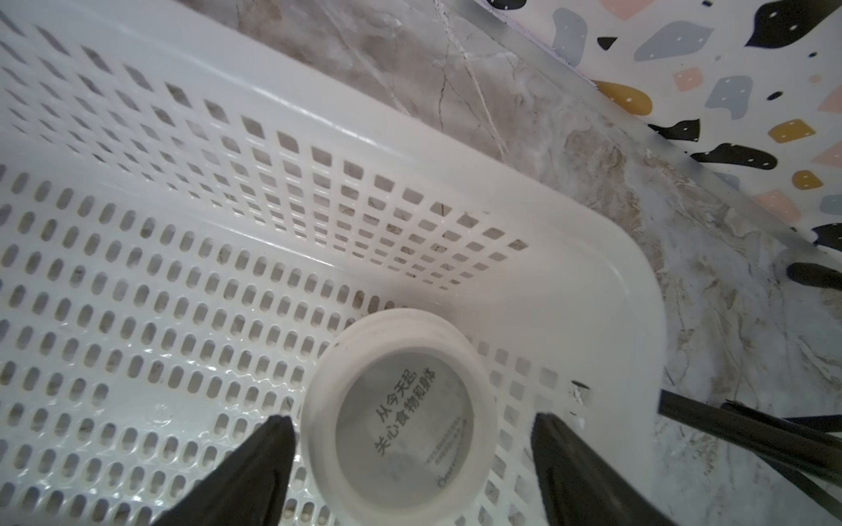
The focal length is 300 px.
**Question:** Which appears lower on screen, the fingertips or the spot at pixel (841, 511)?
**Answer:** The spot at pixel (841, 511).

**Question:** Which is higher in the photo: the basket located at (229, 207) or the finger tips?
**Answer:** The basket located at (229, 207).

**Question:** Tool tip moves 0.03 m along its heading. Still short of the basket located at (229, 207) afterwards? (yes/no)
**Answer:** Yes.

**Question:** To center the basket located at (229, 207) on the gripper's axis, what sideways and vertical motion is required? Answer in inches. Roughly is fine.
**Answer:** 4 to the left, 2 up

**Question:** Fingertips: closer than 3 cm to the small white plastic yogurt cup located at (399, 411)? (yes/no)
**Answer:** Yes.

